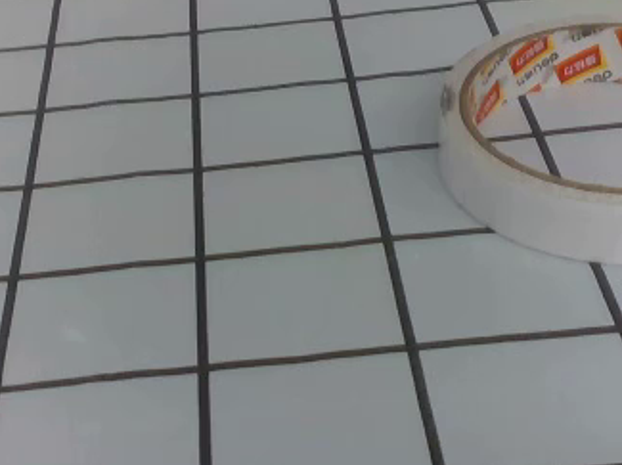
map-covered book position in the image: map-covered book not found
